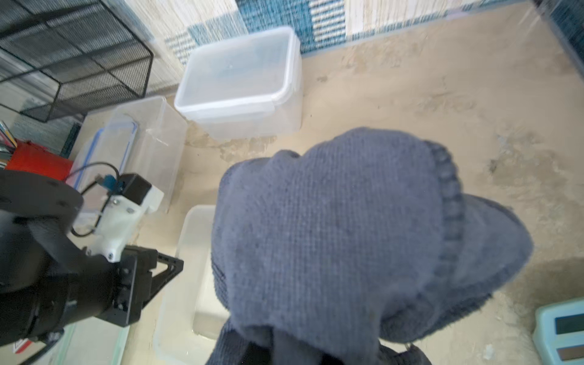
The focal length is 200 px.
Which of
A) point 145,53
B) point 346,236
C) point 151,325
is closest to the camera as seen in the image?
point 346,236

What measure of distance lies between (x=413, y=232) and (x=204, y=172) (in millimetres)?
462

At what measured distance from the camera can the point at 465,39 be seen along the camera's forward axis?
1.308ft

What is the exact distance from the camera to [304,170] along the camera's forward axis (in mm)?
71

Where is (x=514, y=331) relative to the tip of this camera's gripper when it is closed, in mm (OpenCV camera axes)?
(268, 117, 150)

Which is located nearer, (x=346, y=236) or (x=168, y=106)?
(x=346, y=236)

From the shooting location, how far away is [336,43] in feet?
1.672

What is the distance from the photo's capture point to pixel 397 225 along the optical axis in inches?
2.43

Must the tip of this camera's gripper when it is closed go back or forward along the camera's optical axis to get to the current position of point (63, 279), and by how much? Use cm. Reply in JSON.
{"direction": "forward", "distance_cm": 7.7}

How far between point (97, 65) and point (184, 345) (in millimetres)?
683

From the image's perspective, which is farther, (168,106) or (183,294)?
(168,106)

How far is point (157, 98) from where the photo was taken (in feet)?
1.521

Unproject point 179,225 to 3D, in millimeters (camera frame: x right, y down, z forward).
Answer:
(-226, 87, 428)

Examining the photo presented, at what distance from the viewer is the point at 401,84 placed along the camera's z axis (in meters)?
0.399

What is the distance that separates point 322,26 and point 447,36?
0.256 meters

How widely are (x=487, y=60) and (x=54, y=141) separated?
1145mm

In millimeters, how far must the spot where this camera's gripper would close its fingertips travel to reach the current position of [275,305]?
39

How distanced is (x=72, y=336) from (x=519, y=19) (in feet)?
3.328

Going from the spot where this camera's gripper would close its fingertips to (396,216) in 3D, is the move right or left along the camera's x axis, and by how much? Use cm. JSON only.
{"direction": "right", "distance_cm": 3.2}

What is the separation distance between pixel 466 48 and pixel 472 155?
0.214 meters

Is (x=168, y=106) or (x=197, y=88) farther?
(x=168, y=106)

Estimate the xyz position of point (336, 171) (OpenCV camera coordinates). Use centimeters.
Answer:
(1.6, -0.3, 6.8)

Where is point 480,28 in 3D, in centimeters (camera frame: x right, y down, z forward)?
(37.3, -27.5, 39.9)

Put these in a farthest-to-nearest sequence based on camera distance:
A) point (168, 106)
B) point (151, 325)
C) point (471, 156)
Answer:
point (168, 106)
point (151, 325)
point (471, 156)

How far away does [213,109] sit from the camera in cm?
36.0

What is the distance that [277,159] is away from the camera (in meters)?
0.078

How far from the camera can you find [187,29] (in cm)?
48.9
